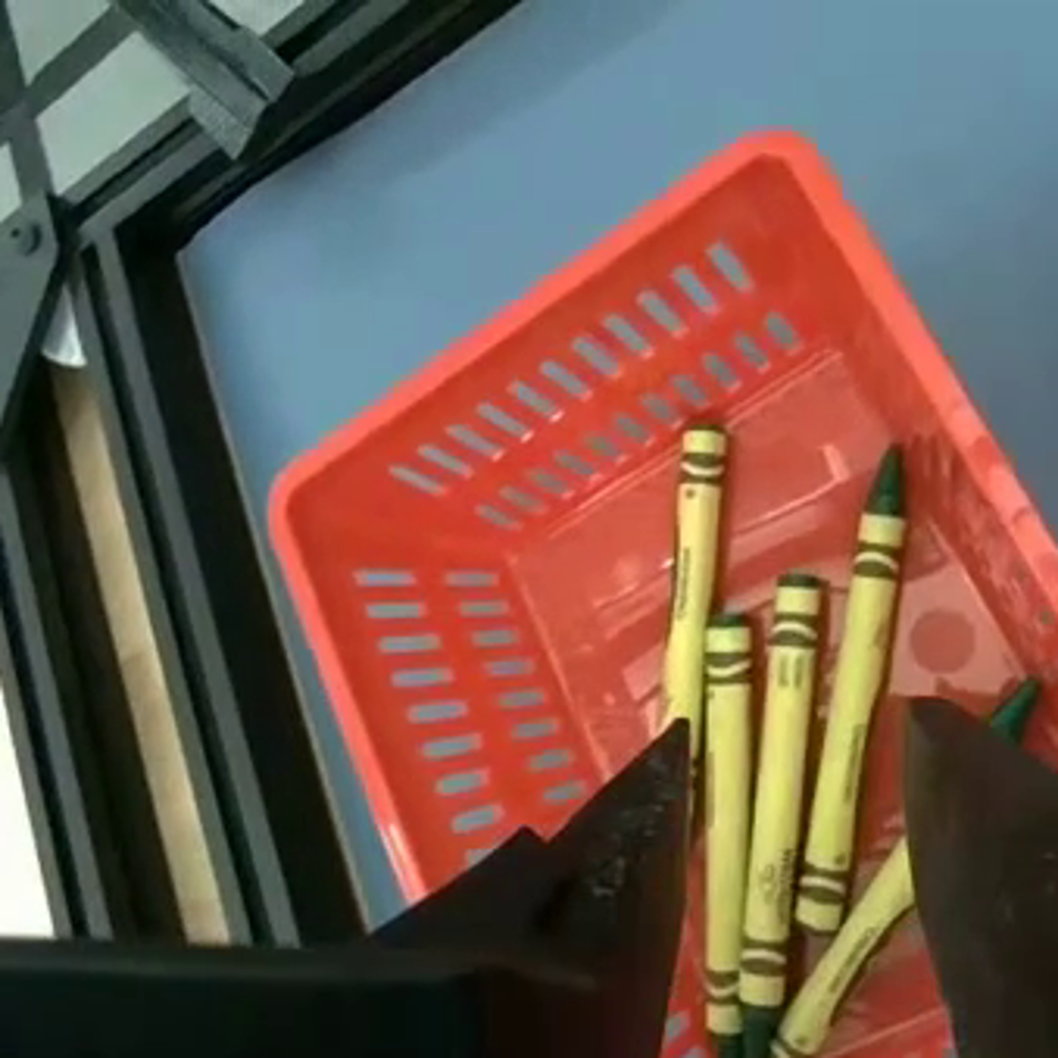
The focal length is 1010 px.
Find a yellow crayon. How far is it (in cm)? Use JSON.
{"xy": [878, 535], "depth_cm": 18.8}
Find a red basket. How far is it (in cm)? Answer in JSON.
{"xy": [475, 513], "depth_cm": 20.8}
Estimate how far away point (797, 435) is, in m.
0.205
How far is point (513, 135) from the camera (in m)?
0.240
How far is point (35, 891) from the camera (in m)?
0.272
